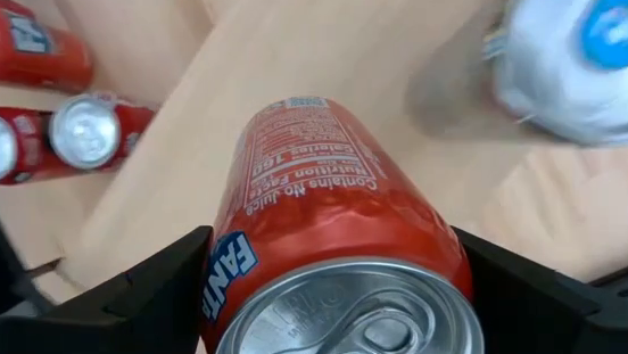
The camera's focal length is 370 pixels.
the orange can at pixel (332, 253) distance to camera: 7 centimeters.
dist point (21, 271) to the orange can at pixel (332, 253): 51 centimeters.
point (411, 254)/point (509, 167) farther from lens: Point (509, 167).
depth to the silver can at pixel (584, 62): 9 centimeters.
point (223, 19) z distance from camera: 22 centimeters.
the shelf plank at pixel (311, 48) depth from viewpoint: 22 centimeters.
